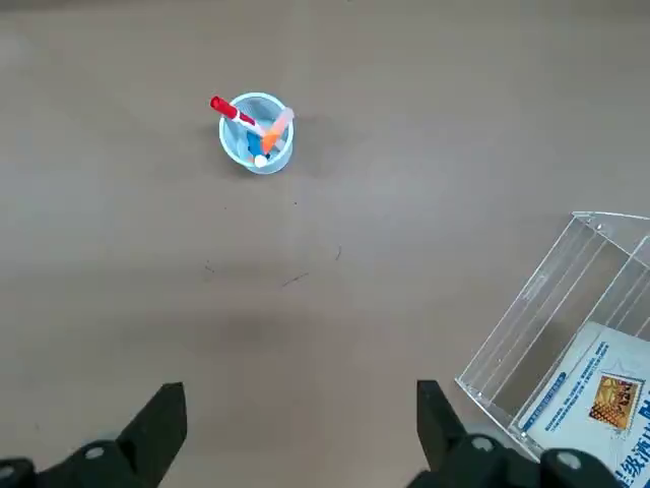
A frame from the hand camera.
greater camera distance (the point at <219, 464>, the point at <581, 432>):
the point at <219, 464>
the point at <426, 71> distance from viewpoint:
574 millimetres
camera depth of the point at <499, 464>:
89 millimetres
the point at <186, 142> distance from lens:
574 millimetres
